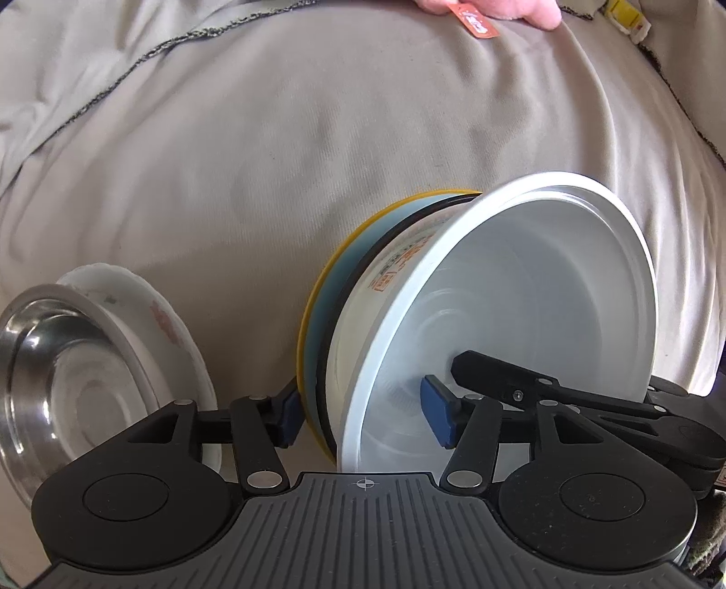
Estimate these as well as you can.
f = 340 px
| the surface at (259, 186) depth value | 8 inches. |
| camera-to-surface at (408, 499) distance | 2 inches. |
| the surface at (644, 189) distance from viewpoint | 9 inches. |
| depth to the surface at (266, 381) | 8 inches. |
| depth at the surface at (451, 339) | 6 inches. |
